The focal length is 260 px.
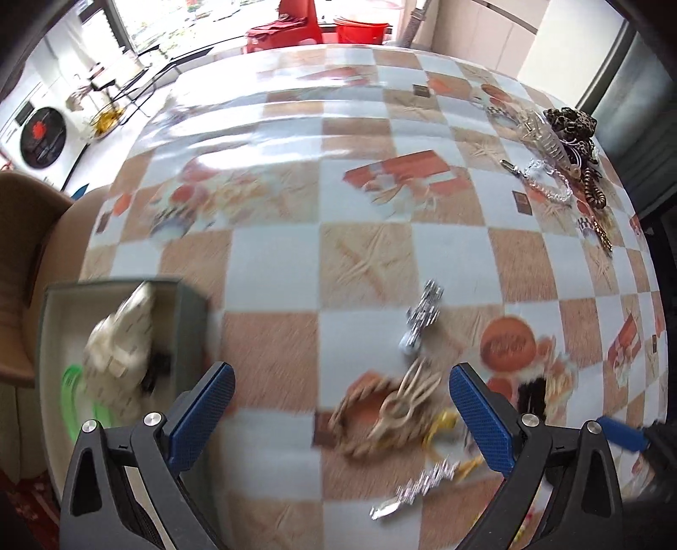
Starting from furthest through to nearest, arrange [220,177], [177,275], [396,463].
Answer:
[220,177] → [177,275] → [396,463]

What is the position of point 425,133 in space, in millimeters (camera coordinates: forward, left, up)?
(217, -84, 154)

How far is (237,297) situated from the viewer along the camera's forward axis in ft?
0.556

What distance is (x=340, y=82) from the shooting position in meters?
0.241

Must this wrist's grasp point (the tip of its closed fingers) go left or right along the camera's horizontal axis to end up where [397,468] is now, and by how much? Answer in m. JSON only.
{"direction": "right", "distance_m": 0.036}

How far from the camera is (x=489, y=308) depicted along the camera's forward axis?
0.547ft

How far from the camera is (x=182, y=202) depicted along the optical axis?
7.68 inches

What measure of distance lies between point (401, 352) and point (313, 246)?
0.093 metres

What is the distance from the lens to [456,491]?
127 millimetres

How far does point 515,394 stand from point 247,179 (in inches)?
10.75

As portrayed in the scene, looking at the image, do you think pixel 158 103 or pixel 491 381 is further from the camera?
pixel 158 103

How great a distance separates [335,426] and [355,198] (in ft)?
0.530

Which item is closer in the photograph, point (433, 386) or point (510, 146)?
point (433, 386)

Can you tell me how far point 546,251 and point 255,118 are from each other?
31.6 centimetres

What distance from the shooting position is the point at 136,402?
0.417 ft

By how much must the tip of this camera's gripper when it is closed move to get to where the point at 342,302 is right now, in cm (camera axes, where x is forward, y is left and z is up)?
(3.8, -0.1, 2.6)

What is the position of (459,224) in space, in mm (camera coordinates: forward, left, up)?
(187, -93, 51)

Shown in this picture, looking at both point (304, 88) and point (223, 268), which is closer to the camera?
point (223, 268)

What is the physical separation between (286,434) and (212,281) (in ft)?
0.383

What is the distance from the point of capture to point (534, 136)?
0.704ft

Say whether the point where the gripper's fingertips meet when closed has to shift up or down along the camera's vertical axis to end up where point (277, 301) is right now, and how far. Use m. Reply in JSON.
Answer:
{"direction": "up", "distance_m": 0.027}

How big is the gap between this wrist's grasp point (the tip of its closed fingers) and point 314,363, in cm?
3.3

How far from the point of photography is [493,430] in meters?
0.065

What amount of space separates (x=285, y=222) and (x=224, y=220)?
0.052 metres

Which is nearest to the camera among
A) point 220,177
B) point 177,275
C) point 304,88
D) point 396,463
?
point 396,463

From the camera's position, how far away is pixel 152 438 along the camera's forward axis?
0.173ft

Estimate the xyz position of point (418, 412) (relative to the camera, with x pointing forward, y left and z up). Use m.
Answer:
(0.143, -0.047, -0.076)
